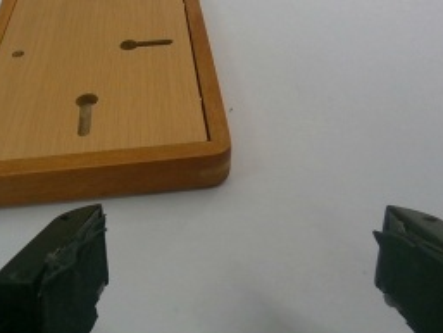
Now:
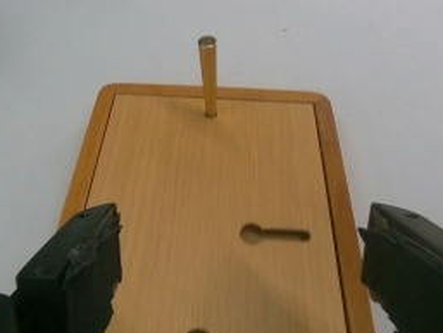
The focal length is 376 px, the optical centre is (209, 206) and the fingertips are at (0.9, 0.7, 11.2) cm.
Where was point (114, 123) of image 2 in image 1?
[21, 3]
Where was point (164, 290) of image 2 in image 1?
[62, 80]
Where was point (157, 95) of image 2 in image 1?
out of view
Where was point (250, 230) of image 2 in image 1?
[128, 43]
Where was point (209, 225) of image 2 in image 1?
[96, 44]
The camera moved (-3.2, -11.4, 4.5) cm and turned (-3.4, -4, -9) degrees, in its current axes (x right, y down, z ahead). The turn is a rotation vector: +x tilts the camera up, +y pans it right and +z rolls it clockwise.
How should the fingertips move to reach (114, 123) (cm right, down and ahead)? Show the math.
Same point in image 1: (21, 3)
Lens distortion: small
With the camera's turn undone = (21, 3) rotated by (3.4, 4, 9) degrees = (82, -46)
Shift in y = -46 - 123 = -169 px
Pixels from centre = -46 - 206 = -252 px
Depth = (focal length × move down - pixels from centre × move ahead) / shift = (376 × (-11.4) - (-252) × 4.5) / (-169) = (-4286.4 - (-1134)) / (-169) = -3152.4 / (-169) = 18.7 cm
Right of the camera = (x - centre x) × depth / focal length = (114 - 209) × 18.7 / 376 = -4.7 cm
Down from the camera = (y - centre y) × depth / focal length = (123 - 206) × 18.7 / 376 = -4.1 cm
From the fingertips = (right, down, depth) - fingertips = (-4.7, -4.1, 18.7) - (0.9, 0.7, 11.2) = (-5.6, -4.8, 7.5) cm
Would the fingertips close on that exact spot? no
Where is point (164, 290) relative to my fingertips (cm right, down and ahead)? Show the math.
Same point in image 1: (62, 80)
Lens distortion: small
With the camera's turn undone = (62, 80) rotated by (3.4, 4, 9) degrees = (111, 38)
Shift in y = 38 - 290 = -252 px
Pixels from centre = 38 - 206 = -168 px
Depth = (focal length × move down - pixels from centre × move ahead) / shift = (376 × (-11.4) - (-168) × 4.5) / (-252) = (-4286.4 - (-756)) / (-252) = -3530.4 / (-252) = 14.0 cm
Right of the camera = (x - centre x) × depth / focal length = (164 - 209) × 14.0 / 376 = -1.7 cm
Down from the camera = (y - centre y) × depth / focal length = (290 - 206) × 14.0 / 376 = 3.1 cm
From the fingertips = (right, down, depth) - fingertips = (-1.7, 3.1, 14.0) - (0.9, 0.7, 11.2) = (-2.6, 2.4, 2.8) cm
Would the fingertips close on that exact spot? no
